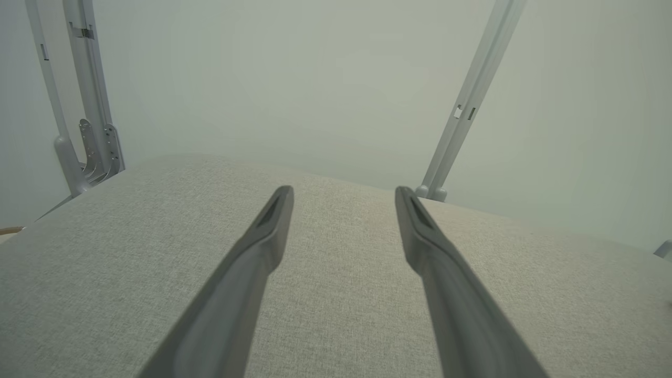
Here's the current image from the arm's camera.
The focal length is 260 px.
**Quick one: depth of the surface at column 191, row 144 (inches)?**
27.4 inches

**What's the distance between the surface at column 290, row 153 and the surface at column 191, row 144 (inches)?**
10.7 inches

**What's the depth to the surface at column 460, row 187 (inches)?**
29.4 inches

